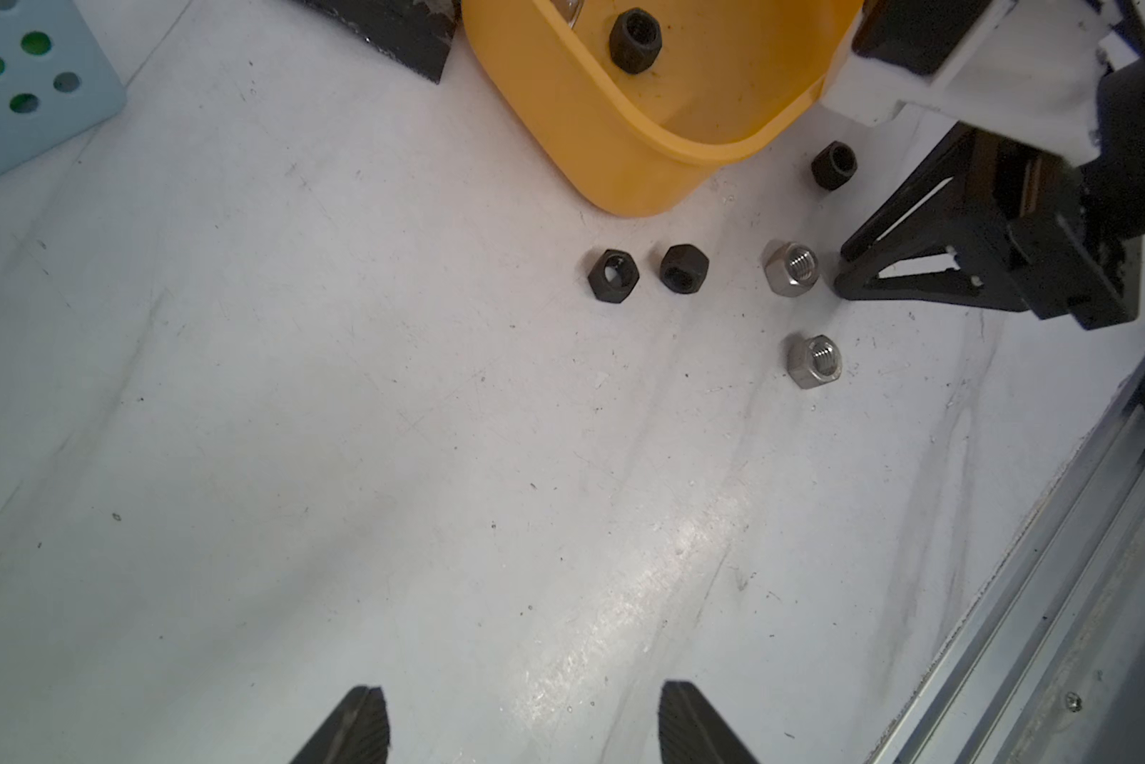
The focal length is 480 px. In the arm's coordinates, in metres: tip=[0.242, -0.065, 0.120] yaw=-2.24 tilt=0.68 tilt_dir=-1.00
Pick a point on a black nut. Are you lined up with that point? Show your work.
Black nut: pixel (612, 278)
Where the gripper would land if it went straight down: (437, 604)
Error right in the picture ≈ 0.081 m
Error up in the picture ≈ 0.141 m
Picture right, in the arm's axes = (cos(yaw), sin(yaw)) = (cos(-2.24), sin(-2.24)) = (-0.620, -0.784)
Picture up, in the arm's axes = (-sin(yaw), cos(yaw)) = (0.784, -0.620)
Move = error right × picture right + error up × picture up = 0.081 × (-0.620, -0.784) + 0.141 × (0.784, -0.620) = (0.060, -0.151) m
Goal = tip + move = (0.242, -0.065) + (0.060, -0.151) = (0.302, -0.216) m
Length of the move = √(0.060² + (-0.151)²) = 0.162 m
Lined up (within 0.02 m)? 0.162 ≥ 0.02, so no
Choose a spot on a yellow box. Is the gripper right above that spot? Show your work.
Yellow box: pixel (636, 135)
Where the gripper would land if it went straight down: (437, 604)
Error right in the picture ≈ 0.062 m
Error up in the picture ≈ 0.162 m
Picture right, in the arm's axes = (cos(yaw), sin(yaw)) = (cos(-2.24), sin(-2.24)) = (-0.620, -0.784)
Picture up, in the arm's axes = (-sin(yaw), cos(yaw)) = (0.784, -0.620)
Move = error right × picture right + error up × picture up = 0.062 × (-0.620, -0.784) + 0.162 × (0.784, -0.620) = (0.089, -0.149) m
Goal = tip + move = (0.242, -0.065) + (0.089, -0.149) = (0.331, -0.214) m
Length of the move = √(0.089² + (-0.149)²) = 0.174 m
Lined up (within 0.02 m)? 0.174 ≥ 0.02, so no
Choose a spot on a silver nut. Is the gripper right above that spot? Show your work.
Silver nut: pixel (812, 358)
Where the gripper would land if it went straight down: (437, 604)
Error right in the picture ≈ 0.191 m
Error up in the picture ≈ 0.109 m
Picture right, in the arm's axes = (cos(yaw), sin(yaw)) = (cos(-2.24), sin(-2.24)) = (-0.620, -0.784)
Picture up, in the arm's axes = (-sin(yaw), cos(yaw)) = (0.784, -0.620)
Move = error right × picture right + error up × picture up = 0.191 × (-0.620, -0.784) + 0.109 × (0.784, -0.620) = (-0.033, -0.217) m
Goal = tip + move = (0.242, -0.065) + (-0.033, -0.217) = (0.209, -0.282) m
Length of the move = √((-0.033)² + (-0.217)²) = 0.219 m
Lined up (within 0.02 m)? 0.219 ≥ 0.02, so no
